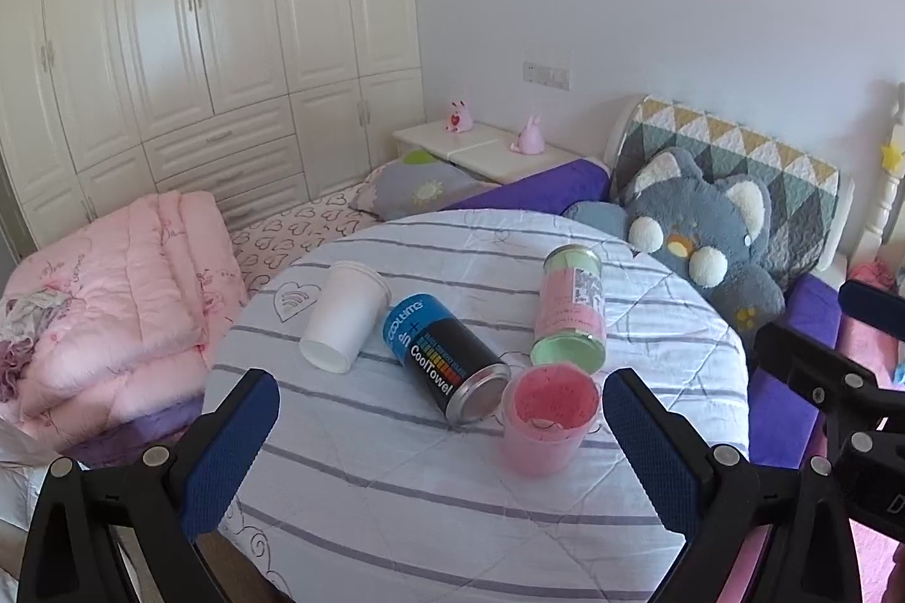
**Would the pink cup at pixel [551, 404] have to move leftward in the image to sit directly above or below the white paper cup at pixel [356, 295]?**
yes

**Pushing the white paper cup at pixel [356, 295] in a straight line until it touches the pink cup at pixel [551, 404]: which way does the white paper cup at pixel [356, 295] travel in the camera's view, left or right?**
right

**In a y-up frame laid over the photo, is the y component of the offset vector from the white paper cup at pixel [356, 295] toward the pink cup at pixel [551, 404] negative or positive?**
negative

